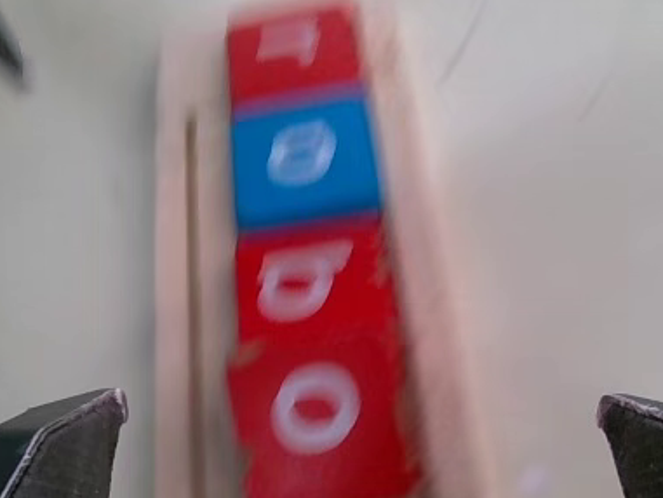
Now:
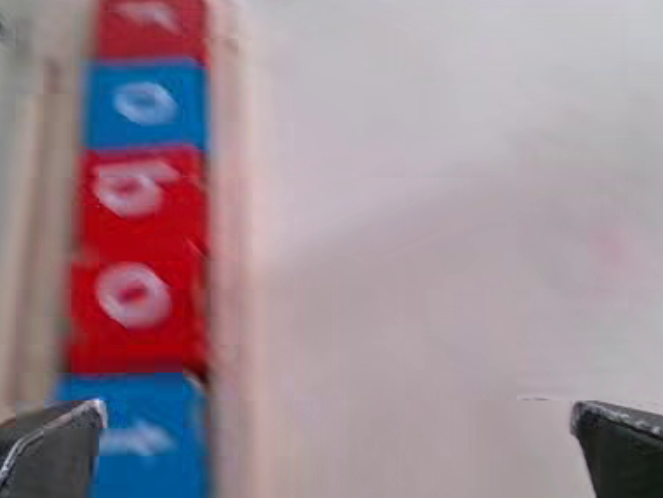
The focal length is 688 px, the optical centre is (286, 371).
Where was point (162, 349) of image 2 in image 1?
[365, 480]
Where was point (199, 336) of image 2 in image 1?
[409, 460]
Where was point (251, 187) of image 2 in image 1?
[443, 242]
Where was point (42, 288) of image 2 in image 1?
[208, 400]
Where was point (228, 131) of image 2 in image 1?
[406, 173]
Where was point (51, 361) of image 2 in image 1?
[229, 494]
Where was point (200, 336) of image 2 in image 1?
[411, 459]
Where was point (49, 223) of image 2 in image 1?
[206, 317]
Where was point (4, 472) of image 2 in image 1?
on the gripper
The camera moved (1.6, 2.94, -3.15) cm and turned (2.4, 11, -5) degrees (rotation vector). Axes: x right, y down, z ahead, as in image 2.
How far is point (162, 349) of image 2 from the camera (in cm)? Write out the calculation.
Same point in image 1: (365, 480)
Lens distortion: small
Corrected for the turn = (365, 480) rotated by (-2.4, -11, 5) degrees = (222, 510)
Shift in y = 510 - 349 = 161 px
Pixels from centre = 510 - 371 = 139 px
Depth = (focal length * move down - pixels from centre * move ahead) / shift = (688 * 2.94 - 139 * (-3.15)) / 161 = (2022.72 - (-437.85)) / 161 = 2460.57 / 161 = 15.3 cm
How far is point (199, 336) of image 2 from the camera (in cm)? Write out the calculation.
Same point in image 1: (409, 460)
Lens distortion: small
Corrected for the turn = (409, 460) rotated by (-2.4, -11, 5) degrees = (267, 493)
Shift in y = 493 - 336 = 157 px
Pixels from centre = 493 - 371 = 122 px
Depth = (focal length * move down - pixels from centre * move ahead) / shift = (688 * 2.94 - 122 * (-3.15)) / 157 = (2022.72 - (-384.3)) / 157 = 2407.02 / 157 = 15.3 cm
